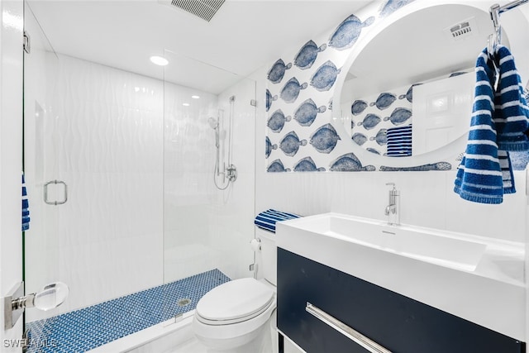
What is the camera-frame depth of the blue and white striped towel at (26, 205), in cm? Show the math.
Opposite edges: (23, 173), (23, 232)
Physical size across the line of sight ≈ 27.9 cm
Apparent size = 232 − 173 = 59 px
Focal length ≈ 230 px
Distance from the camera = focal length × physical size ÷ apparent size = 230 × 27.9 ÷ 59 = 108.8 cm
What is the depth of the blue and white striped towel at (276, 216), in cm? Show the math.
Opposite edges: (254, 223), (300, 216)
Physical size across the line of sight ≈ 33.8 cm
Apparent size = √((300 − 254)² + (223 − 216)²) = 47 px
Distance from the camera = focal length × physical size ÷ apparent size = 230 × 33.8 ÷ 47 = 165.4 cm
